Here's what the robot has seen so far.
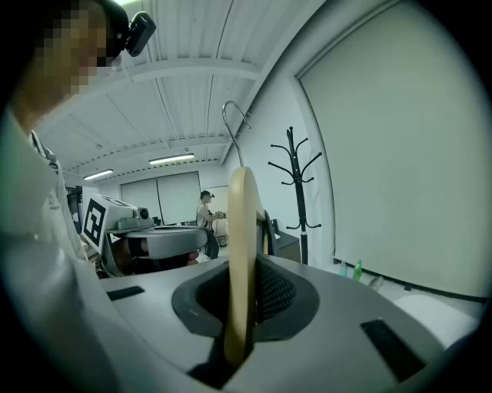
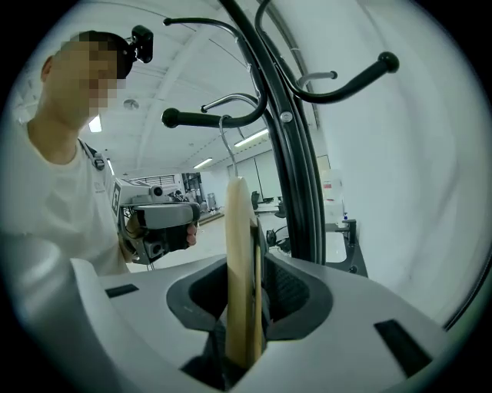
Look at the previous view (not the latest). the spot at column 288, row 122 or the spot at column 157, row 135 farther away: The spot at column 157, row 135.
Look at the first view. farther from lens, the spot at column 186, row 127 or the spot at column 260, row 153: The spot at column 186, row 127.
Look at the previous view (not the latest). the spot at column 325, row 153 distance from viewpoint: 96 cm.
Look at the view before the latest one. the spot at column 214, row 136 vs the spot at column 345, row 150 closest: The spot at column 345, row 150.
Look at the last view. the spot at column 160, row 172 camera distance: 371 cm.
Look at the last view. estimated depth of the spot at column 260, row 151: 449 cm.
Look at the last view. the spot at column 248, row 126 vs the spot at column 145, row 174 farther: The spot at column 145, row 174.
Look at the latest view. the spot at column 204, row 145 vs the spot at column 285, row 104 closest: The spot at column 285, row 104.
